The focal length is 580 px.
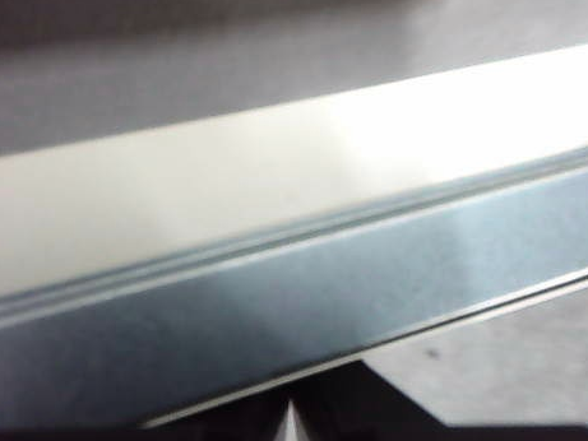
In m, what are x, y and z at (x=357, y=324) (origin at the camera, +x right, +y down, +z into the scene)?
(0.011, 0.017, 0.098)

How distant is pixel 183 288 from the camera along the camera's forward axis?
95mm

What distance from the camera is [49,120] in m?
0.15

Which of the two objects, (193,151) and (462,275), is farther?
(193,151)

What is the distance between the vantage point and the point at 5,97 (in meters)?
0.15

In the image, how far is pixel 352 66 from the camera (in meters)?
0.17

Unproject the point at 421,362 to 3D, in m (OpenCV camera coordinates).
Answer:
(0.043, 0.048, 0.197)

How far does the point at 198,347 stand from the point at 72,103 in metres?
0.09

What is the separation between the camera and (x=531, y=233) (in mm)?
105

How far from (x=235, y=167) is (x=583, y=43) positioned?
13.2cm

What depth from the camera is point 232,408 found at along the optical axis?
3.37 inches

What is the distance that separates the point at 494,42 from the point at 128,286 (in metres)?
0.15

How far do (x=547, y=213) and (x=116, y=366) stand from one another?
0.260 feet

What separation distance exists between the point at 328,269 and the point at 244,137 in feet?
0.21

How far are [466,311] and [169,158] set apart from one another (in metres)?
0.09

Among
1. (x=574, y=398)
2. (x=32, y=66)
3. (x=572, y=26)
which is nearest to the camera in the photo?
(x=32, y=66)

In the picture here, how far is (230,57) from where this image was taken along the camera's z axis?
0.536 ft

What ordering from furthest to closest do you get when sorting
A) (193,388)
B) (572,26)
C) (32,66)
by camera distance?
(572,26) > (32,66) > (193,388)

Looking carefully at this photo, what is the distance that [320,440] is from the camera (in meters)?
0.09

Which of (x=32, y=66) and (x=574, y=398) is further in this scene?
(x=574, y=398)

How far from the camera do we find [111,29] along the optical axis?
0.503 feet

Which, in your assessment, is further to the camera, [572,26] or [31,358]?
[572,26]

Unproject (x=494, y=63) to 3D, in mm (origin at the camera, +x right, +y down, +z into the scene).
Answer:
(65, -51, 188)
